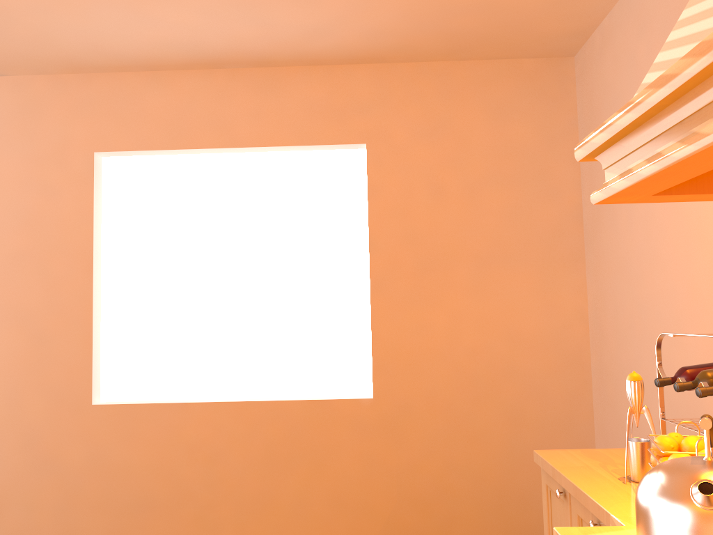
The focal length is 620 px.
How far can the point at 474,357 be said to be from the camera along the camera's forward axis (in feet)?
10.6

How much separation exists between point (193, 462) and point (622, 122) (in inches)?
112

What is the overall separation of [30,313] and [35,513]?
3.43ft

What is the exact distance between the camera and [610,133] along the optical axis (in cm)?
111

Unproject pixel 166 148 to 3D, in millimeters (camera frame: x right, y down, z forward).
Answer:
(-1032, -646, 3360)

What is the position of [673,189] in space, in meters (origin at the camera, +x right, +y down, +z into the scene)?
(0.61, -0.15, 1.18)

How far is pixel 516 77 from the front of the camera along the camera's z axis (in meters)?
3.35

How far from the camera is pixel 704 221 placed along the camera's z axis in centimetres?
210

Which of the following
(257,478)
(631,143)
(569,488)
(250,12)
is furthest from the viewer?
(257,478)

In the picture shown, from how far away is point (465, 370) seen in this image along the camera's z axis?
3.23m

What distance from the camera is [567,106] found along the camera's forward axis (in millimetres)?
3328

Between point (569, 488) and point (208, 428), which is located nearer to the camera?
point (569, 488)

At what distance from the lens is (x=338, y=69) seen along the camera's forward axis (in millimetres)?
3372

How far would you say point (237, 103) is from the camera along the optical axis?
3.37 m

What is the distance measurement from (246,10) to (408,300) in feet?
5.28

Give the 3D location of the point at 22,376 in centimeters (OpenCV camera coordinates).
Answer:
(-177, 58, 328)

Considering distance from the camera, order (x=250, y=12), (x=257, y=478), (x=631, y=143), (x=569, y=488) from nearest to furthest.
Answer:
(x=631, y=143)
(x=569, y=488)
(x=250, y=12)
(x=257, y=478)

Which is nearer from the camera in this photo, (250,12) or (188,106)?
(250,12)

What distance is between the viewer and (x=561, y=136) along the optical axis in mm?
3314

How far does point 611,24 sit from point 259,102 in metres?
1.80

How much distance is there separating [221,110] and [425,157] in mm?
1144

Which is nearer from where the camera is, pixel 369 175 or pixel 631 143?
pixel 631 143

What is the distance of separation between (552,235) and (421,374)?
3.32 feet
